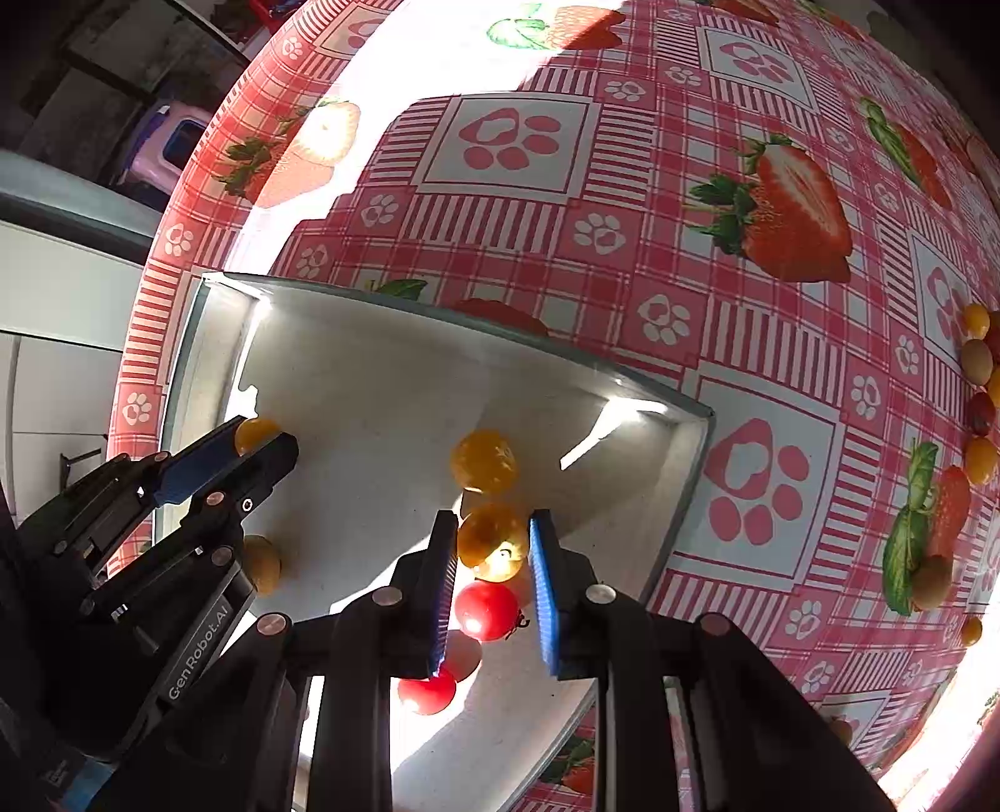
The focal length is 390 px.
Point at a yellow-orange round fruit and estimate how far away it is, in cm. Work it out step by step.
Location: (484, 466)
Edges: (470, 433), (494, 493)
Size in pixels = √((494 − 470)² + (493 − 433)²) = 65 px
Physical size ≈ 2.0 cm
Distance = focal length × physical size / size in pixels = 390 × 2.0 / 65 = 12.0 cm
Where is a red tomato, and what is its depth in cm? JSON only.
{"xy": [487, 610], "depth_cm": 11.3}
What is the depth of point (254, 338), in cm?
16.1
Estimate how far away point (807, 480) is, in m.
0.105
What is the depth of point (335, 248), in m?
0.155
